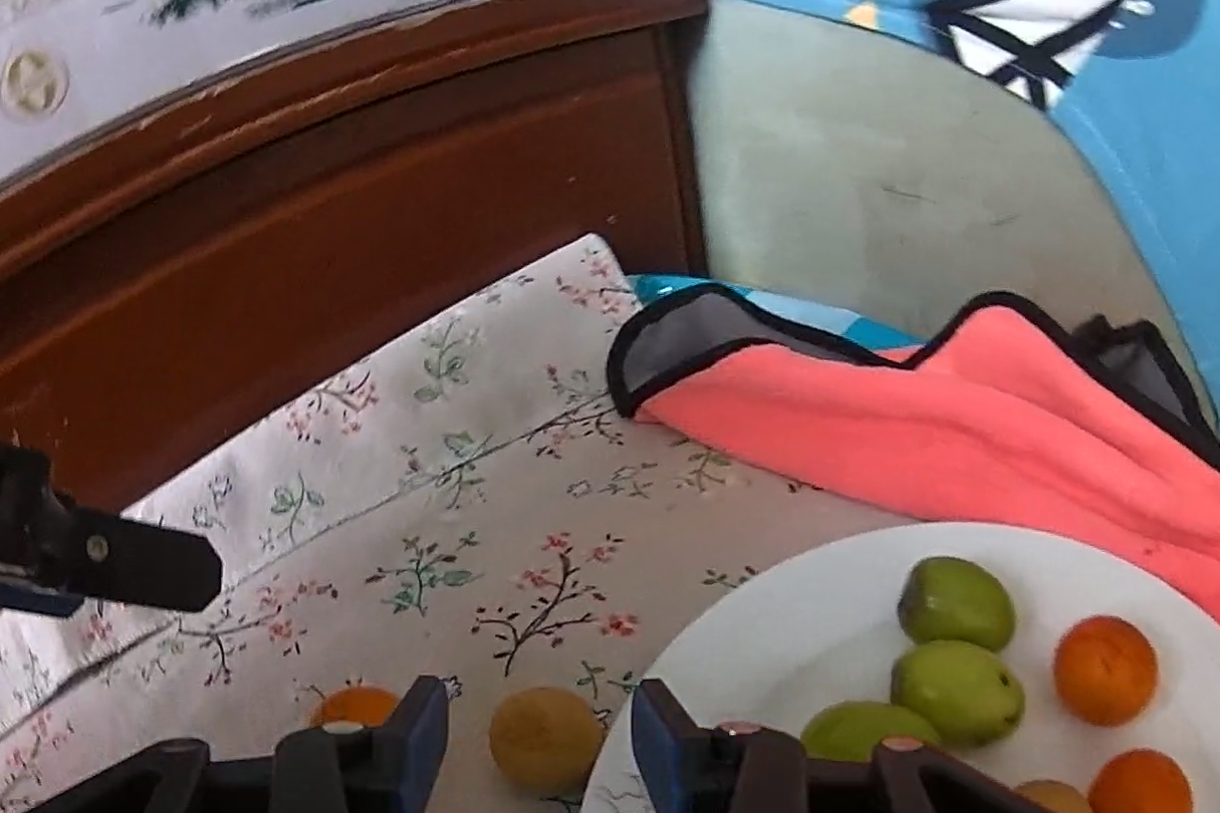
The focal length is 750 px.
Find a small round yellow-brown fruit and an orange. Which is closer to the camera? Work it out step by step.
Small round yellow-brown fruit: at (545, 739), depth ≈ 18.3 cm
Orange: at (1104, 666), depth ≈ 14.7 cm
Depths: 14.7 < 18.3
Closer to the camera: orange
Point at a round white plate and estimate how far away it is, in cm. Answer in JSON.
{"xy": [807, 634], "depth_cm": 20.0}
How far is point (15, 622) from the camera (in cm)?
26.2
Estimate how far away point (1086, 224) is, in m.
0.220
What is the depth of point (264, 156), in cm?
26.4
